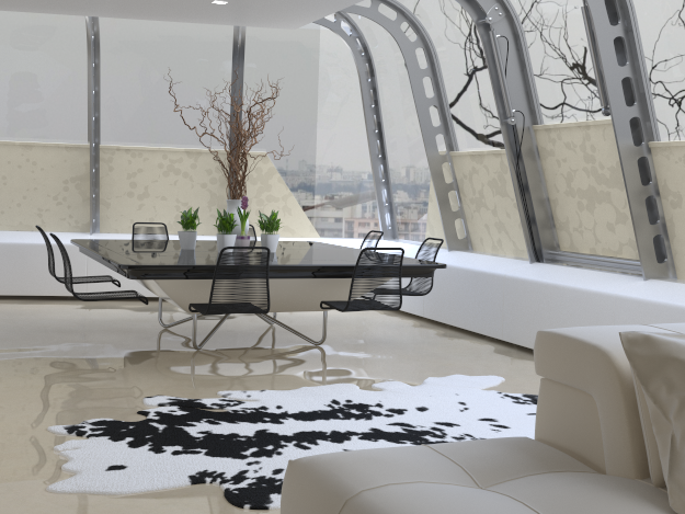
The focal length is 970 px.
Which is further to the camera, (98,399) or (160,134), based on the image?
(160,134)

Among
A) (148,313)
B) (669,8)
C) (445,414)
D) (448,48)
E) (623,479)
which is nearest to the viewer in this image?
(623,479)

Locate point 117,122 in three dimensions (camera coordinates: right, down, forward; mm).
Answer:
(-2508, -1513, 10975)

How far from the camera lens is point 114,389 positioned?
6312mm

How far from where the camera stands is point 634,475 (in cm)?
294

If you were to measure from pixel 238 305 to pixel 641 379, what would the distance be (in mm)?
4554

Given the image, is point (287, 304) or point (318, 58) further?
point (318, 58)

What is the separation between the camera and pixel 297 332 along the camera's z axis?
327 inches

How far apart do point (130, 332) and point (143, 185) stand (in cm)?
292

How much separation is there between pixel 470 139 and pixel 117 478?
19.4 feet

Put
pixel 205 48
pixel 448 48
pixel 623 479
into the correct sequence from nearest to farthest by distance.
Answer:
pixel 623 479
pixel 448 48
pixel 205 48

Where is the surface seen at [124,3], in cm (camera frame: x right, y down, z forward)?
(-194, -225, 865)

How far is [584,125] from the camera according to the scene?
7.54 meters

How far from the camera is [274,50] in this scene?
35.6 feet

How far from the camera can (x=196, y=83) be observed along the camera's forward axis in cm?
1092

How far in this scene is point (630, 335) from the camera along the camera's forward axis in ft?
9.35

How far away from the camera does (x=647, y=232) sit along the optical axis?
276 inches

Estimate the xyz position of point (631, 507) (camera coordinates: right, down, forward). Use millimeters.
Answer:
(779, 675, 2619)

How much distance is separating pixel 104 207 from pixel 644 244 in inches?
256

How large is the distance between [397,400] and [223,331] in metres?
3.14

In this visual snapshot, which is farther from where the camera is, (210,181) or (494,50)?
(210,181)

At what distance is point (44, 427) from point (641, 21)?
4703mm

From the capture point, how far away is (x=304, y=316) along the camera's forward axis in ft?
33.2
